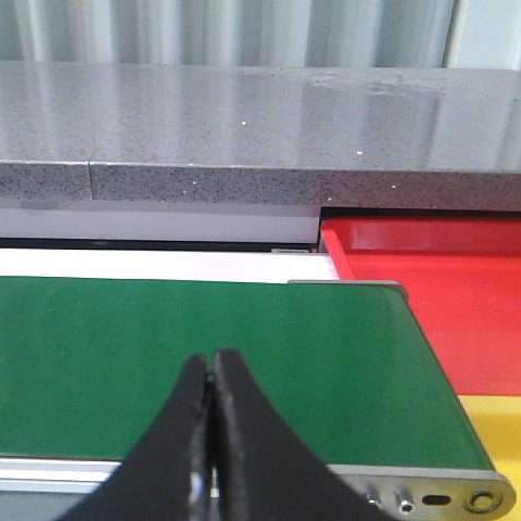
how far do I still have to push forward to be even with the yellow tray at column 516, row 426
Looks like 15.9 centimetres.

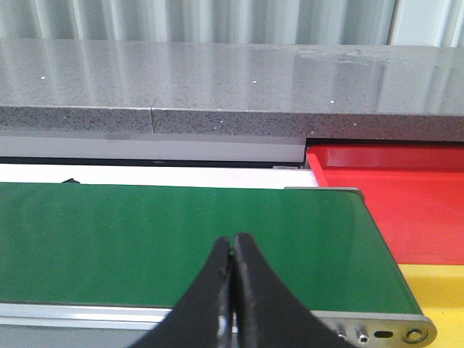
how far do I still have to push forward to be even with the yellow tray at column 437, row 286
Looks like 15.9 centimetres.

